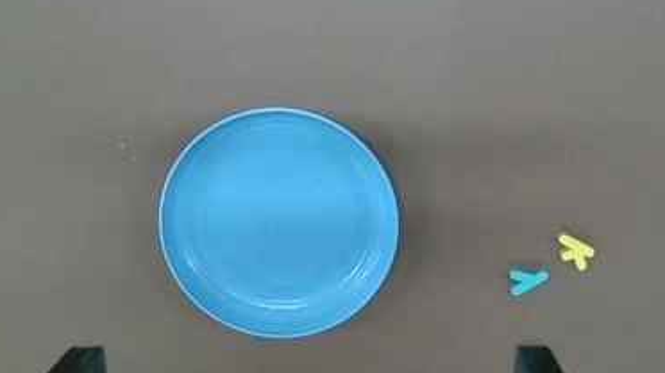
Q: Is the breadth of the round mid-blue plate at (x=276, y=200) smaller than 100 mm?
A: No.
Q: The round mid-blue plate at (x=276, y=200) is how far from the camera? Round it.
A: 0.58 m.
